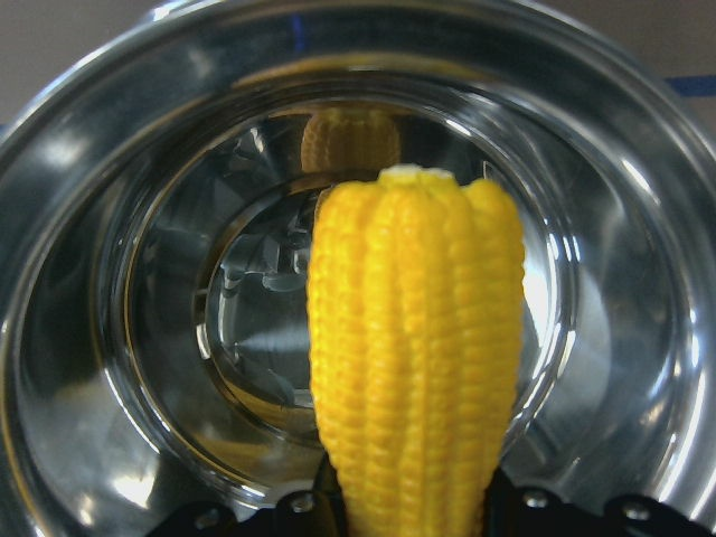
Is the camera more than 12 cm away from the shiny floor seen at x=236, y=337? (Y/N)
Y
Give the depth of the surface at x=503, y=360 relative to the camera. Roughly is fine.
about 11 cm
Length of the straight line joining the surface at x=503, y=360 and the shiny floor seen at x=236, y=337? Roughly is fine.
about 15 cm
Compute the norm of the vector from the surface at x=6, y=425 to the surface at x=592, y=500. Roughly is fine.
about 19 cm
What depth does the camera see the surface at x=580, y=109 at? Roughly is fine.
about 13 cm
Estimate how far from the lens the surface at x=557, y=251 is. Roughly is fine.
about 21 cm
